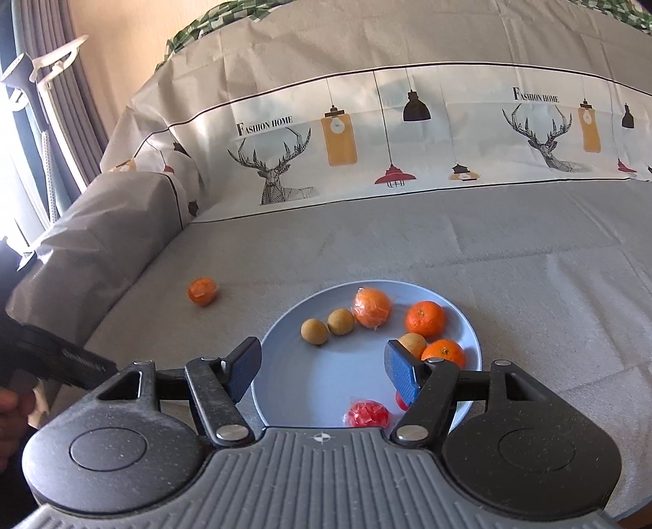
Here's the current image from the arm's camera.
Out of the sofa armrest at x=82, y=252 and point x=569, y=161, closest to the camera is the sofa armrest at x=82, y=252.
Along the camera's viewing axis, the printed backrest cover at x=367, y=143 is 57.8 cm out.
Of the blue plate at x=326, y=387 and the loose wrapped orange at x=202, y=291, the lower depth value goes to the blue plate.
